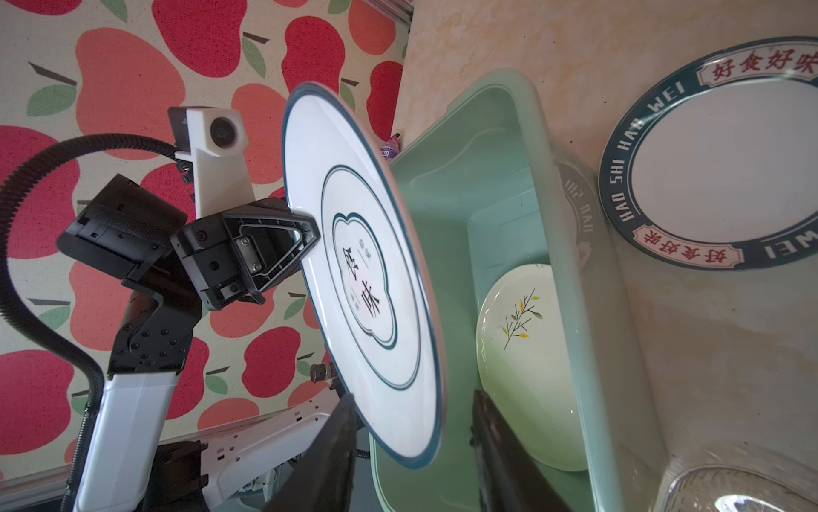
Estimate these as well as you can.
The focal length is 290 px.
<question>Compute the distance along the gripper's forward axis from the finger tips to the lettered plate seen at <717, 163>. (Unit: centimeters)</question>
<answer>20 cm</answer>
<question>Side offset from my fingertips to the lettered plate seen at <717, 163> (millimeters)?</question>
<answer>right: 277 mm</answer>
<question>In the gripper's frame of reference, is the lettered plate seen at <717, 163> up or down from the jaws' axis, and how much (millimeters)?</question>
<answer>up: 35 mm</answer>
